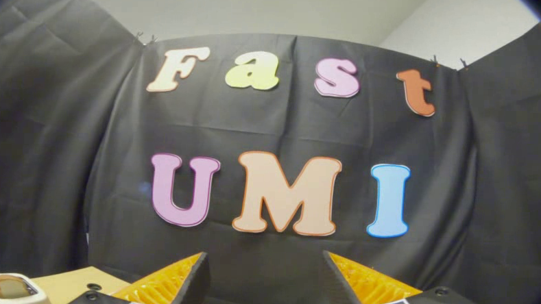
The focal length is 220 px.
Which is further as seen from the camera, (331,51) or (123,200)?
(331,51)

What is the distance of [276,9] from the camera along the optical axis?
1795mm

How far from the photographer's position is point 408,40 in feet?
5.30

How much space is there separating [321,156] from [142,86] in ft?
3.05

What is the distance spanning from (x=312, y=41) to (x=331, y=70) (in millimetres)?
227

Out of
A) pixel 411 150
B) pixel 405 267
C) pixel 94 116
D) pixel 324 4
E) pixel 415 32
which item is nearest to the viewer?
pixel 405 267

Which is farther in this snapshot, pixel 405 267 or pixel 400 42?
pixel 400 42

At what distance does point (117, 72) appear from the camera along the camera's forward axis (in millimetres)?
974

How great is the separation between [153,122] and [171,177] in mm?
307

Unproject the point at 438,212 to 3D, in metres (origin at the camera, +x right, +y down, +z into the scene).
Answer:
(0.643, 0.249, 0.651)

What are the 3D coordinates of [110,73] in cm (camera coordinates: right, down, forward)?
(-87.4, -51.8, 93.0)

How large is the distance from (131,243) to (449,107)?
155.4 centimetres

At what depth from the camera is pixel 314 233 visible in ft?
2.22

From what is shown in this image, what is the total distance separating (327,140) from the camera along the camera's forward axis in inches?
30.13

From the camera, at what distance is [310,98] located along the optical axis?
2.683ft

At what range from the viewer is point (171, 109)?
885mm

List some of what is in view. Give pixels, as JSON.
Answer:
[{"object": "white toaster", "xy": [11, 298]}]

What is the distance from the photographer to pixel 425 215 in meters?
0.66
